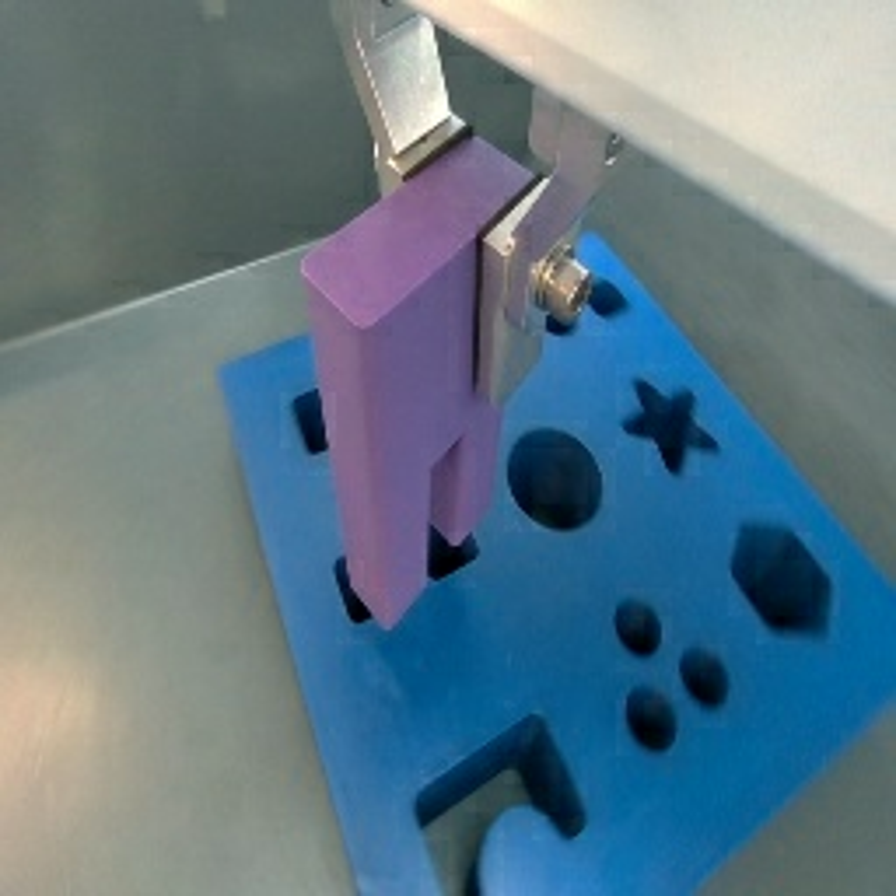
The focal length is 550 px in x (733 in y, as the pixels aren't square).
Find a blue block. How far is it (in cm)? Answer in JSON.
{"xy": [656, 624], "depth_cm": 21.3}
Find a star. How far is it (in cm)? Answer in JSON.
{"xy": [670, 425], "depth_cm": 28.0}
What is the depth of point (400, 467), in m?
0.140
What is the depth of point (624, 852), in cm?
17.2
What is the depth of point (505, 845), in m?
0.171
